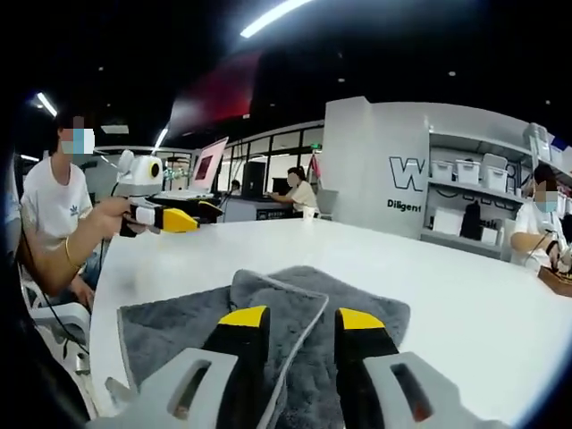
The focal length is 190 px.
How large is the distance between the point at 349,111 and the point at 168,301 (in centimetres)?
318.3

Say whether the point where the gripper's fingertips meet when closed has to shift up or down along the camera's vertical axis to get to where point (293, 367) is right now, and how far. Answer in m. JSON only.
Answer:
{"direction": "down", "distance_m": 0.082}

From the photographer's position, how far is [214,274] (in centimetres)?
33.7

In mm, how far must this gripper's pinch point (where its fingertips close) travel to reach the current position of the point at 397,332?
162

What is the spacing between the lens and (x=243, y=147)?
5463 millimetres

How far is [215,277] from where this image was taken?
0.329m

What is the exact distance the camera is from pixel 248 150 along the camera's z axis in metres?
5.334

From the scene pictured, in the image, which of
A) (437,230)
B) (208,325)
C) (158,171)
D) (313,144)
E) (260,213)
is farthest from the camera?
(313,144)

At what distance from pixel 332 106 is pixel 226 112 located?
2.753m

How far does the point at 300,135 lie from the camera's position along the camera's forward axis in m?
4.032

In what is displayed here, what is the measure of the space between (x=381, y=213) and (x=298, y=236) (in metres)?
2.233

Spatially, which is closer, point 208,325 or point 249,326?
point 249,326

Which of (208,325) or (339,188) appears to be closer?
(208,325)

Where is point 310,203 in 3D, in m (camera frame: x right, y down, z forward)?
(0.197, -0.270, 2.514)

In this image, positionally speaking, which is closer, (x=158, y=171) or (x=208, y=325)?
(x=208, y=325)

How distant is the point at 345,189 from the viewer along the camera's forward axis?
2728 millimetres

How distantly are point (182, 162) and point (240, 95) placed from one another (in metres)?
6.201

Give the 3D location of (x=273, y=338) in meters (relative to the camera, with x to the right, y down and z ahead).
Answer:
(-0.025, 0.125, 0.178)

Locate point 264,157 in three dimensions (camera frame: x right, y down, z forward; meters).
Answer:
(-0.870, -1.804, 4.915)

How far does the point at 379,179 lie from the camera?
2544 mm

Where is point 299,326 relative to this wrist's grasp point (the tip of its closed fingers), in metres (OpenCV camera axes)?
(-0.007, 0.061, 0.063)

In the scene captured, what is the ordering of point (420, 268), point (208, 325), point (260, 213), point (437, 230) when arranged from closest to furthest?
1. point (208, 325)
2. point (420, 268)
3. point (437, 230)
4. point (260, 213)

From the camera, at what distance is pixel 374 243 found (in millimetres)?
729

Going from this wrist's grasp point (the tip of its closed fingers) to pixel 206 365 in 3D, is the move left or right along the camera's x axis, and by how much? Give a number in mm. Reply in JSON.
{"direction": "left", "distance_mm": 45}

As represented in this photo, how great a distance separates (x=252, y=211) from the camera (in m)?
2.435

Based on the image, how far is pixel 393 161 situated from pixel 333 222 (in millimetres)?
1900

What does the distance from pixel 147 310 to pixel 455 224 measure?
2.471m
